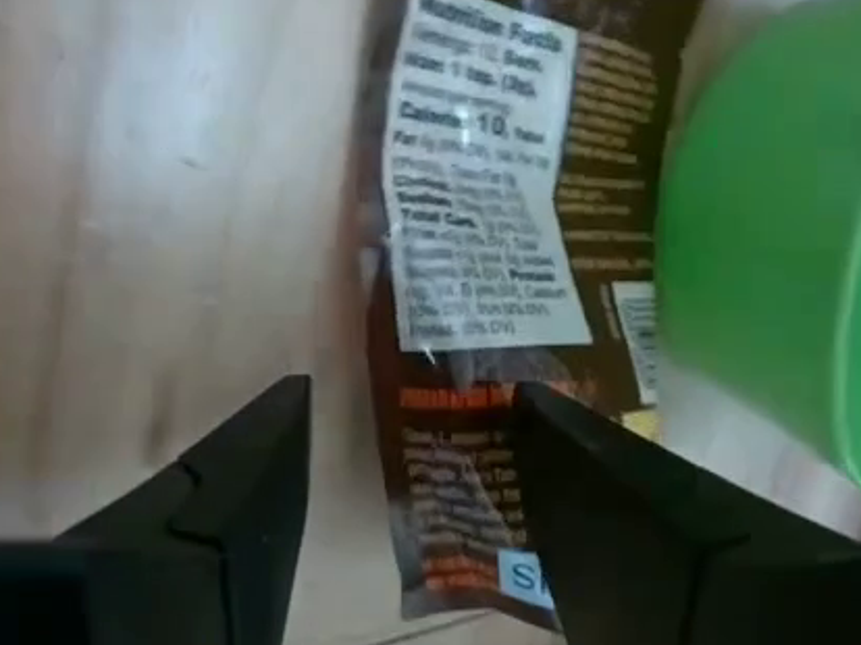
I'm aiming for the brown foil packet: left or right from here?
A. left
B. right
B. right
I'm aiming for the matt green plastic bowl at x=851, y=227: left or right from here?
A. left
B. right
B. right
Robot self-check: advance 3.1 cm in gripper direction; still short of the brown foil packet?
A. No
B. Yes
A. No
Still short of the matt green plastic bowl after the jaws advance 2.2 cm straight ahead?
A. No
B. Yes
A. No
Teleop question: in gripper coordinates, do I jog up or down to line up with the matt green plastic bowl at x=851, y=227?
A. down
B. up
B. up
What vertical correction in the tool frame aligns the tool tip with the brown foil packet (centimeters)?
1.4 cm up.
